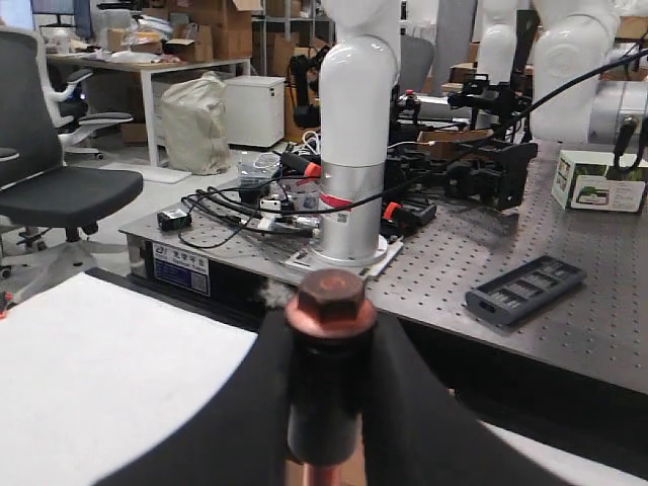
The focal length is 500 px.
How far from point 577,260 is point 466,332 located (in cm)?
30.3

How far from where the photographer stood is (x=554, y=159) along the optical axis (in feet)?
4.269

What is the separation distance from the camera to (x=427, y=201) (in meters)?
0.961

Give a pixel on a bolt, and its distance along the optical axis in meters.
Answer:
[331, 302], 0.107 meters

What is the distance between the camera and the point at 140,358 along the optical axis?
24.55 inches

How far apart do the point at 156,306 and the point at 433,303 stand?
39.9 cm

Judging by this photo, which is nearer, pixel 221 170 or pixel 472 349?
pixel 472 349

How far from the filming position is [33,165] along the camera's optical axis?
198.8 cm

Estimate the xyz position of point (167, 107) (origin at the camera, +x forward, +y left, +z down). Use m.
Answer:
(3.520, 1.149, -0.806)

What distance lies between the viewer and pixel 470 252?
801 mm

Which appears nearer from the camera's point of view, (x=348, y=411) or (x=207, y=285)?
(x=348, y=411)

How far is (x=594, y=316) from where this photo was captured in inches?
25.37

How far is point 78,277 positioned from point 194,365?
1.030 ft

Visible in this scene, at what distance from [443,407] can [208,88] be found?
147.75 inches

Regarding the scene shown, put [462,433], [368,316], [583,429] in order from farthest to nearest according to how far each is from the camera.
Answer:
[583,429], [368,316], [462,433]

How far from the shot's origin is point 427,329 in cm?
60.4

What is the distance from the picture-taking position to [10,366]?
0.609 m

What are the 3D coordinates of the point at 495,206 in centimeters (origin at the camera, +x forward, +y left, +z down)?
(92.8, -31.0, -2.9)
